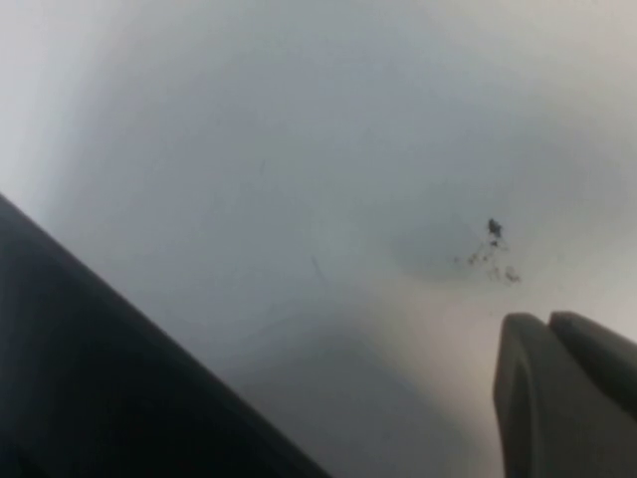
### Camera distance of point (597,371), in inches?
3.6 inches

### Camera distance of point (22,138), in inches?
7.8 inches

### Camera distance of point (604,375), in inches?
3.6 inches

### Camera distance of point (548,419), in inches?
3.1 inches

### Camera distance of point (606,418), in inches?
3.1 inches

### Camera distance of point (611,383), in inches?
3.5 inches

